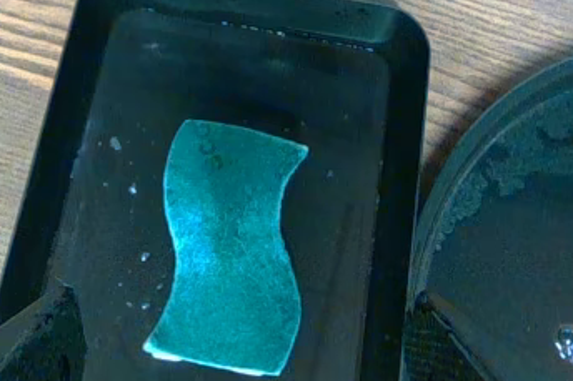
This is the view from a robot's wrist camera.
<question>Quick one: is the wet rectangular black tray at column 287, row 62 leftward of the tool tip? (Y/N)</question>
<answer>N</answer>
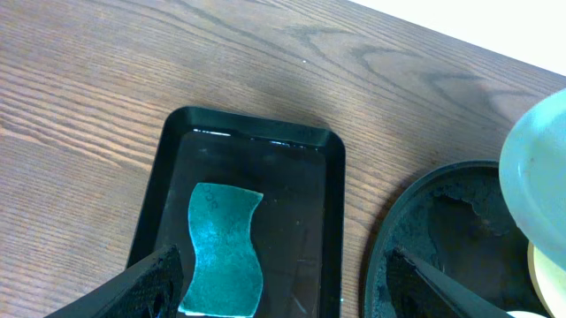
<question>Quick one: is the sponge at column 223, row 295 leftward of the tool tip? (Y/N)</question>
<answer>Y</answer>
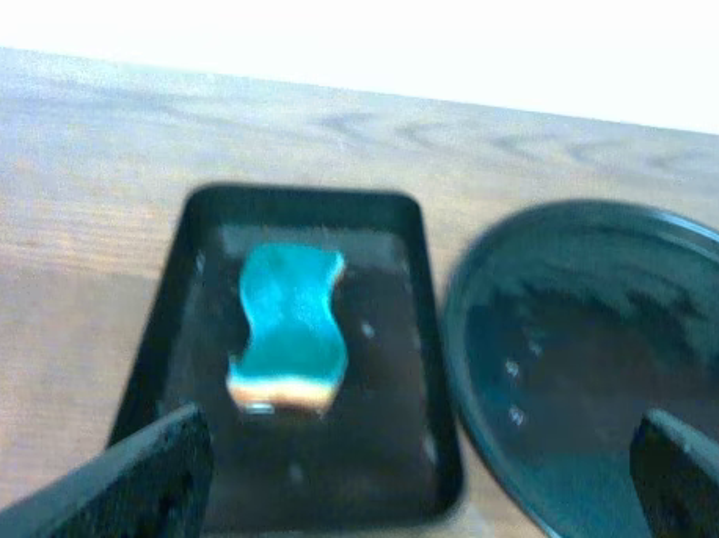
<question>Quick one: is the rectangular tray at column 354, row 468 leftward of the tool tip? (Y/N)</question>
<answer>Y</answer>
